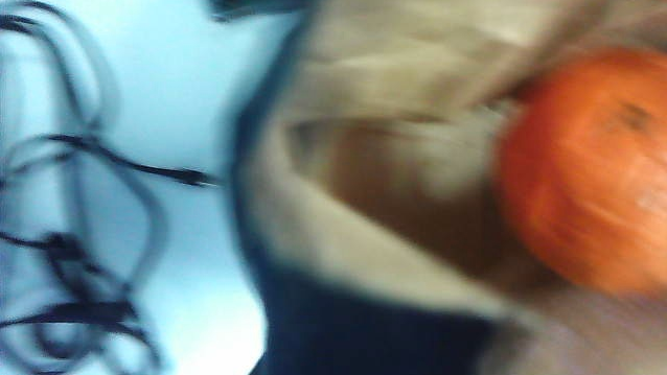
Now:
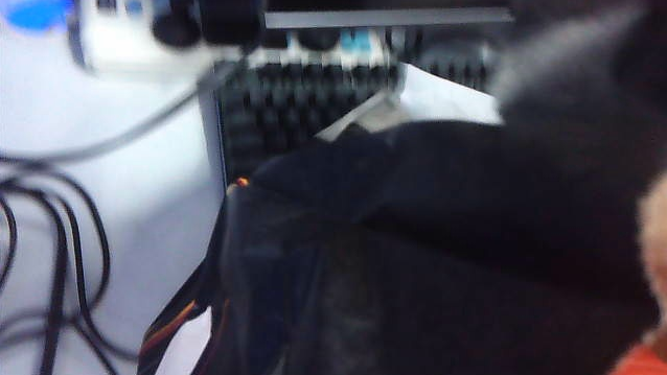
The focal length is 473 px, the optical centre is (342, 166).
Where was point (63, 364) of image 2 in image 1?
[89, 183]
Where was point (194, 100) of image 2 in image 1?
out of view
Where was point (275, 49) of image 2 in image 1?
out of view
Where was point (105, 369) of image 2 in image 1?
[128, 184]
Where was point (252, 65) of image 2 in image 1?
out of view
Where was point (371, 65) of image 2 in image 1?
out of view
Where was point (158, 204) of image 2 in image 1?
[146, 19]
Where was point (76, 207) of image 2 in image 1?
[66, 34]
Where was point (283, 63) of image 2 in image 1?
out of view
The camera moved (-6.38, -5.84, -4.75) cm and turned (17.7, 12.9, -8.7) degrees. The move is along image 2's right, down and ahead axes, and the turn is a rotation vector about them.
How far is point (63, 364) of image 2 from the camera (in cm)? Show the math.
In image 1: (89, 183)
Lens distortion: small
Corrected for the turn = (89, 183) rotated by (-17.7, -12.9, 8.7) degrees = (-102, 294)
Disparity in x = -102 − 63 = -165 px
Pixels from centre = -102 − 342 = -444 px
Depth = (focal length × move right − pixels from centre × move ahead) / disparity = (473 × (-6.38) − (-444) × (-4.75)) / (-165) = (-3017.74 − 2109) / (-165) = -5126.74 / (-165) = 31.1 cm
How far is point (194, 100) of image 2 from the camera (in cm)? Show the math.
In image 1: out of view, so can't triangulate
Depth ≈ 42.1 cm
